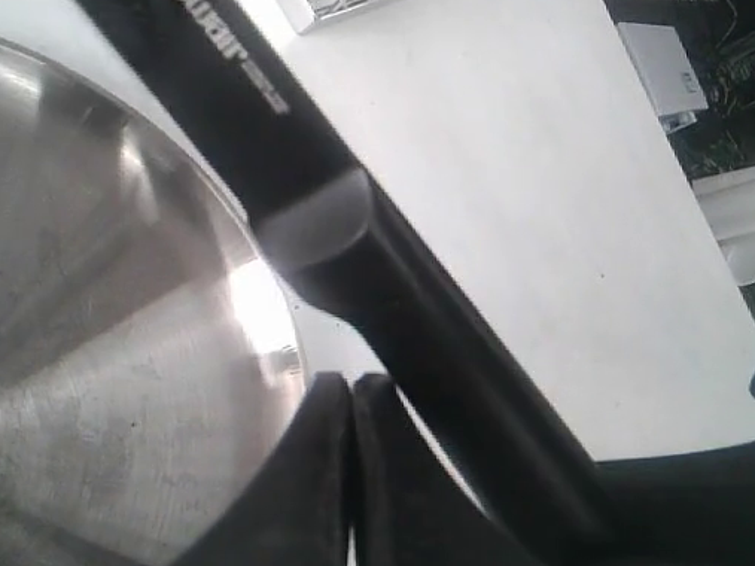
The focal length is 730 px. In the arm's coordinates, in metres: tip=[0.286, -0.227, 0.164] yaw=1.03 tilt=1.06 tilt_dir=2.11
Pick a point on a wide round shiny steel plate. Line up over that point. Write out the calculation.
Wide round shiny steel plate: at (84, 364)
Going straight down, the gripper lands at: (351, 426)
Offset right in the image ≈ 0.006 m, after correcting for the viewing angle (in raw pixels, the point is left of the landing spot)
Offset up in the image ≈ 0.049 m
Image right, in the arm's axes = (cos(yaw), sin(yaw)) = (cos(1.03), sin(1.03)) = (0.515, 0.857)
Image up, in the arm's axes = (-sin(yaw), cos(yaw)) = (-0.857, 0.515)
Move = offset right · image right + offset up · image up = 0.006 · (0.515, 0.857) + 0.049 · (-0.857, 0.515) = (-0.039, 0.030) m
New position = tip + move = (0.286, -0.227) + (-0.039, 0.030) = (0.247, -0.197) m
Length of the move = √((-0.039)² + 0.030²) = 0.049 m
Lined up already (within 0.02 m)? 0.049 ≥ 0.02, so no
